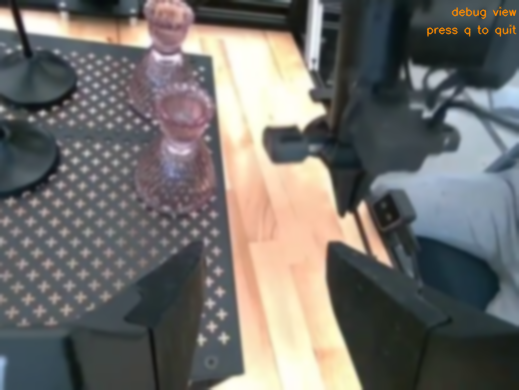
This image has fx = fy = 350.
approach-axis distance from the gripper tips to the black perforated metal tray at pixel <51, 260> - 4.6 inches
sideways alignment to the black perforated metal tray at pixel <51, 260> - left 5.5 inches
